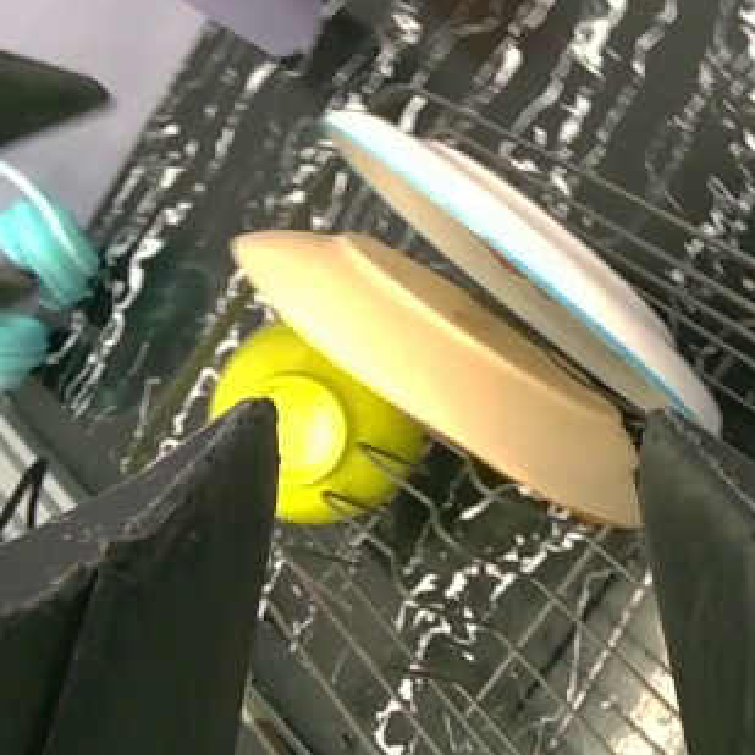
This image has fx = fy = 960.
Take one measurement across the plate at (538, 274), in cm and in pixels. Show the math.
True size ≈ 17.4 cm
Opposite edges: (346, 110), (720, 421)
Size in the image = sqrt((720 - 346)^2 + (421 - 110)^2) = 486 px
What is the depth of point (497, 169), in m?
0.57
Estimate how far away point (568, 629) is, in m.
0.45
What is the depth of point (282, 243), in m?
0.36
